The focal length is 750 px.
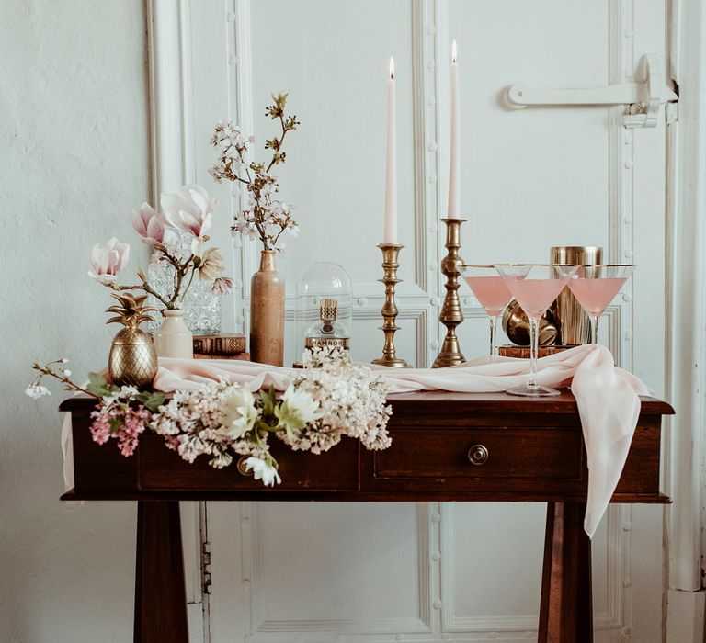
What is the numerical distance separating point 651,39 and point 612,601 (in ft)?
4.43

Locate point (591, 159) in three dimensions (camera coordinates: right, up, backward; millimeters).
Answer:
(567, 386, -1780)

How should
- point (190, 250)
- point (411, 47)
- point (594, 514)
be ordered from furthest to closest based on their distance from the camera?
point (411, 47)
point (190, 250)
point (594, 514)

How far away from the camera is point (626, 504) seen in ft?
6.01

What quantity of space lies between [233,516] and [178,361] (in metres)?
0.67

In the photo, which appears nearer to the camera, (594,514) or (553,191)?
(594,514)

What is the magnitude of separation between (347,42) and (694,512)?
4.55 feet

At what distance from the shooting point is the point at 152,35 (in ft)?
5.71

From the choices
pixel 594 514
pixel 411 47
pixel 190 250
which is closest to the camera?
pixel 594 514

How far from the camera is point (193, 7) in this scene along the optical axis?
176 cm

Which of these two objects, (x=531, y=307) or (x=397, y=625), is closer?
(x=531, y=307)

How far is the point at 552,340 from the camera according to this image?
1487 millimetres

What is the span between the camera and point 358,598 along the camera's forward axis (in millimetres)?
1835

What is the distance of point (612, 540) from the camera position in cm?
181

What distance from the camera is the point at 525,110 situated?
1771 mm

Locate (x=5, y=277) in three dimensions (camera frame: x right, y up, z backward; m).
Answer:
(-0.82, 0.10, -1.77)

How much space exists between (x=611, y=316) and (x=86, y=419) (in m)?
1.21

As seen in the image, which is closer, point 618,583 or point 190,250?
point 190,250

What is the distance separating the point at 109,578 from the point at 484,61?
60.3 inches

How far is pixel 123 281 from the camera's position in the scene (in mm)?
1774

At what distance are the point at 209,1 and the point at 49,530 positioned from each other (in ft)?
4.34

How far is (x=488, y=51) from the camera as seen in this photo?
1766mm

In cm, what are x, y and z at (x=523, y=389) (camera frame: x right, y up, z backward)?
(29, -11, -125)
